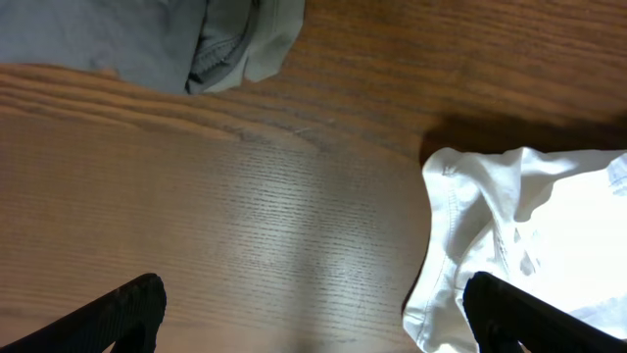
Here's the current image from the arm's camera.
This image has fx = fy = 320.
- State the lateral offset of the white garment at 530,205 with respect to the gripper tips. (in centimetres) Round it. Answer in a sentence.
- With respect to the gripper tips, the lateral displacement of the white garment at 530,205 is 14 cm right.
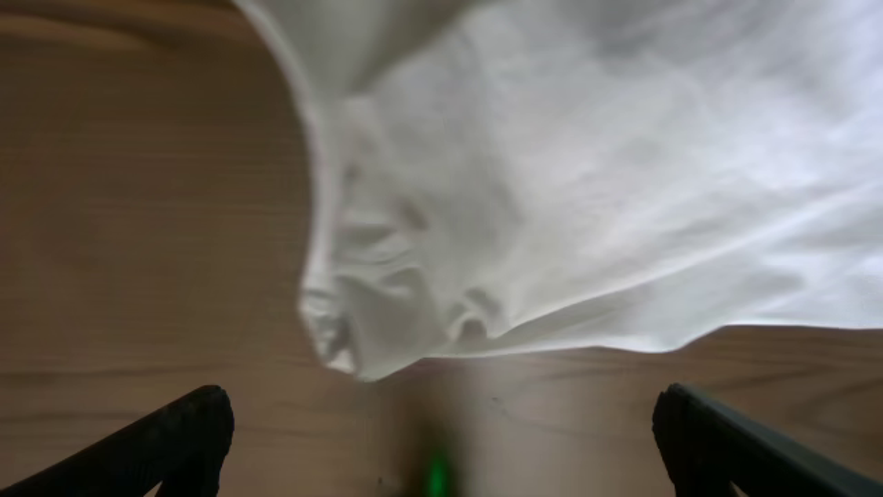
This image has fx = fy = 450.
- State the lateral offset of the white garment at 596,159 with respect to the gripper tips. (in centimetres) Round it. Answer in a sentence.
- With respect to the gripper tips, the lateral displacement of the white garment at 596,159 is 7 cm right.
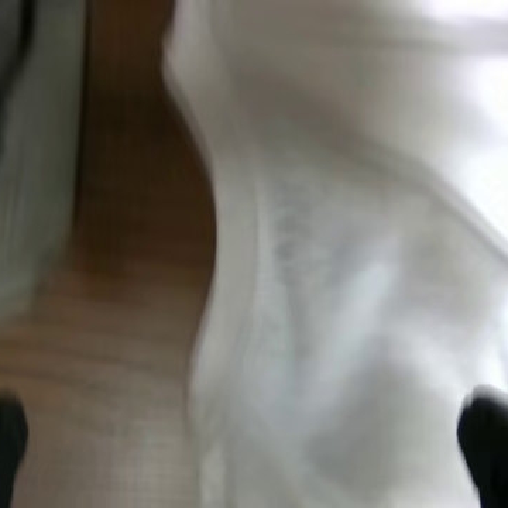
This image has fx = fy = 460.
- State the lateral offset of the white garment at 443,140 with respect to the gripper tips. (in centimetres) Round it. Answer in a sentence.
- With respect to the gripper tips, the lateral displacement of the white garment at 443,140 is 8 cm right.
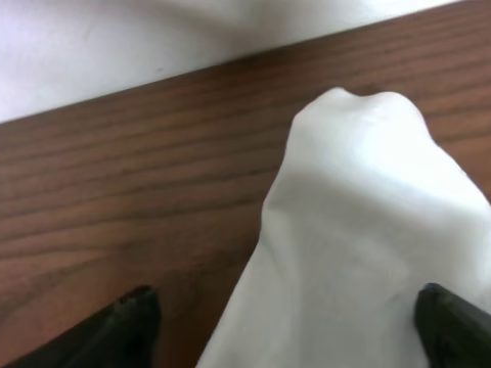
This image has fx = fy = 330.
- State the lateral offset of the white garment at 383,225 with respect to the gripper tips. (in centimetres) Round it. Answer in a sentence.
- With respect to the gripper tips, the lateral displacement of the white garment at 383,225 is 3 cm right.
